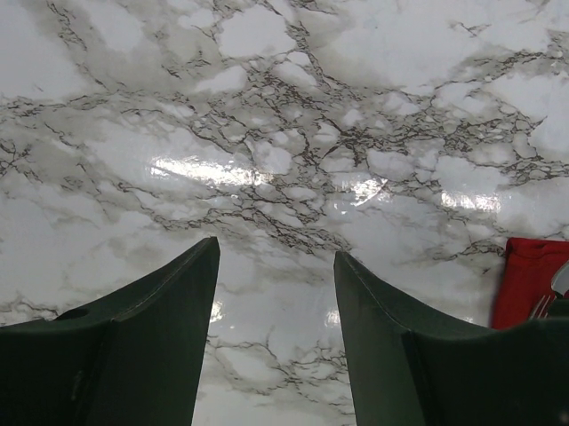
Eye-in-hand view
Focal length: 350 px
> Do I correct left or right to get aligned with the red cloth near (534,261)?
right
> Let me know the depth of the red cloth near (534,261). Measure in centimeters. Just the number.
27.3
